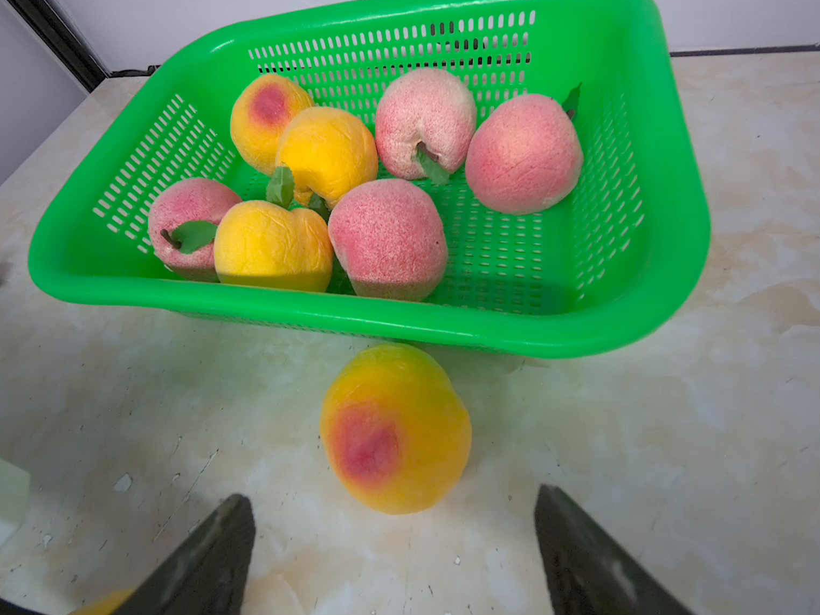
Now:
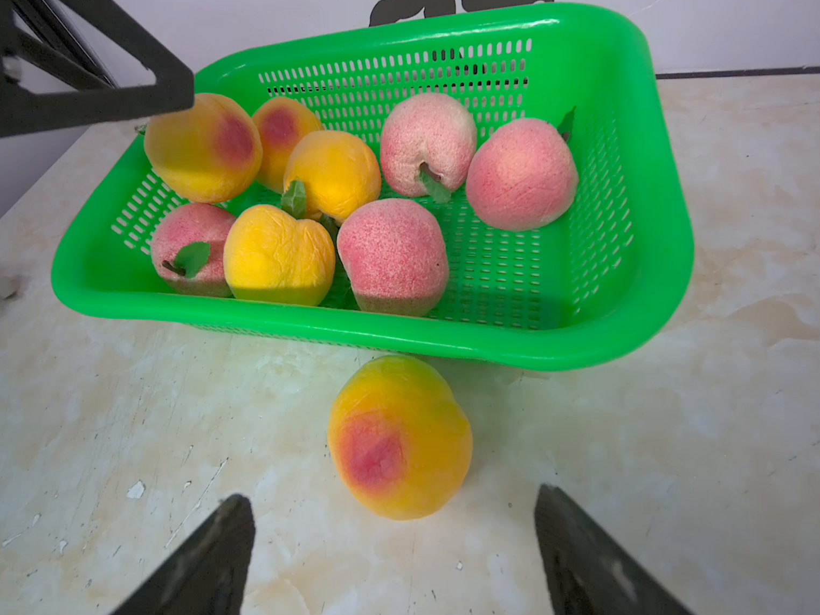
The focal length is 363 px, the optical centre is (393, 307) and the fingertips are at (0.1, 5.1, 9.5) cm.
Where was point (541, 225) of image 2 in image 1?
[543, 208]
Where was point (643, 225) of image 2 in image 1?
[654, 205]
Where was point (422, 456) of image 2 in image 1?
[419, 449]
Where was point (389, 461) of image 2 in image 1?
[383, 453]
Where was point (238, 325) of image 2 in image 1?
[228, 312]
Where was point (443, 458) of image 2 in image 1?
[440, 450]
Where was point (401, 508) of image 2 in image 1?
[397, 501]
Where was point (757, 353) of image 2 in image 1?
[768, 340]
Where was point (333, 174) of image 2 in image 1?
[327, 152]
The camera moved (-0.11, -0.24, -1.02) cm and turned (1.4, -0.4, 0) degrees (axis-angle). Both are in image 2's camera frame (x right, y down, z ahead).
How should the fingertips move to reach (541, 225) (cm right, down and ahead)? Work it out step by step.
Match in image 1: (543, 208)
Lens distortion: small
Without the rotation = (543, 208) rotated by (-1.4, 0.4, 0) degrees = (545, 217)
Disparity in y = 217 - 225 = -8 px, too small to triangulate
Depth by eye ≈ 26.4 cm
Right of the camera ≈ 10.8 cm
Down from the camera ≈ -5.5 cm
Offset = (right, down, depth) - fingertips = (10.8, -5.5, 26.4) - (0.1, 5.1, 9.5) = (10.7, -10.6, 16.9) cm
Between the fingers? no
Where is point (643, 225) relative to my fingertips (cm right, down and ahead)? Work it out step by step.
Match in image 1: (654, 205)
Lens distortion: small
Without the rotation = (654, 205) rotated by (-1.4, 0.4, 0) degrees = (656, 214)
Disparity in x = 656 - 643 = 13 px
Pixels from centre = 656 - 393 = 263 px
Depth = (focal length * move right - pixels from centre * move ahead) / disparity = (363 * (-0.11) - 263 * (-1.02)) / 13 = (-39.93 - (-268.26)) / 13 = 228.33 / 13 = 17.6 cm
Right of the camera ≈ 12.2 cm
Down from the camera ≈ -3.7 cm
Offset = (right, down, depth) - fingertips = (12.2, -3.7, 17.6) - (0.1, 5.1, 9.5) = (12.1, -8.8, 8.1) cm
Between the fingers? no
